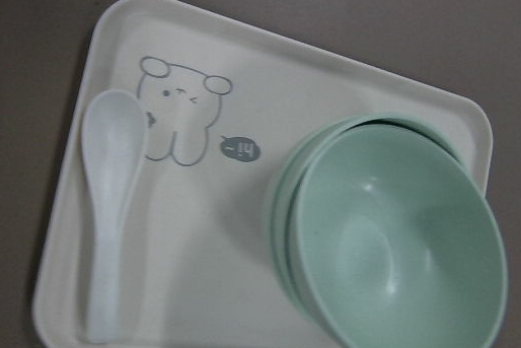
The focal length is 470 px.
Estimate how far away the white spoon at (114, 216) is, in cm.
28.0
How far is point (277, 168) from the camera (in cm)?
32.5
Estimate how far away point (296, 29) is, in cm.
33.4
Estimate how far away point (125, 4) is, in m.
0.284
